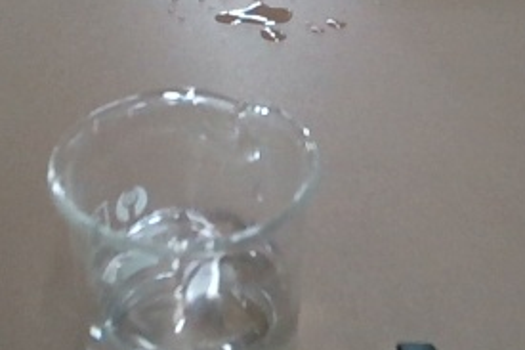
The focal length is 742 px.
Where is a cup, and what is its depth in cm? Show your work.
Location: (186, 267)
Endpoints: (84, 271), (297, 295)
Apparent span = sqrt((297 - 84)**2 + (295 - 271)**2) = 214 px
Physical span ~ 5.4 cm
Distance = focal length * physical span / apparent span = 742 * 5.4 / 214 = 18.7 cm
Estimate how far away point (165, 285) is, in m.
0.19
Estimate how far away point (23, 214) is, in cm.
21.3
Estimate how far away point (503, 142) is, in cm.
24.9
